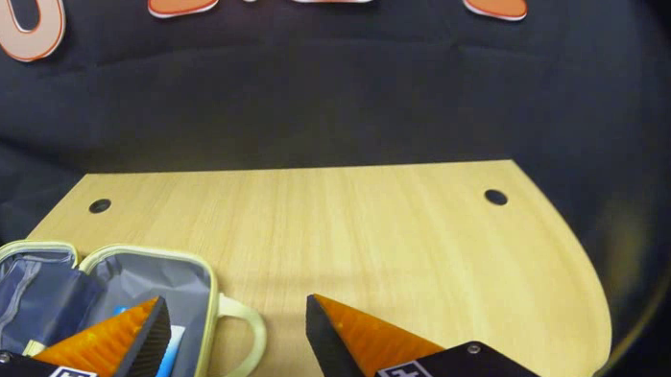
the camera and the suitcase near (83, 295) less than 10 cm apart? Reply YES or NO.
NO
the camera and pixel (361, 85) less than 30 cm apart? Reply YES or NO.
NO
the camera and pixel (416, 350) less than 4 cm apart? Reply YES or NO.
NO
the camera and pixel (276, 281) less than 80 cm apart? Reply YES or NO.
YES
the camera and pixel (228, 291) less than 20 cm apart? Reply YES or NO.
NO
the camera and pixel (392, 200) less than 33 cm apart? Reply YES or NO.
NO
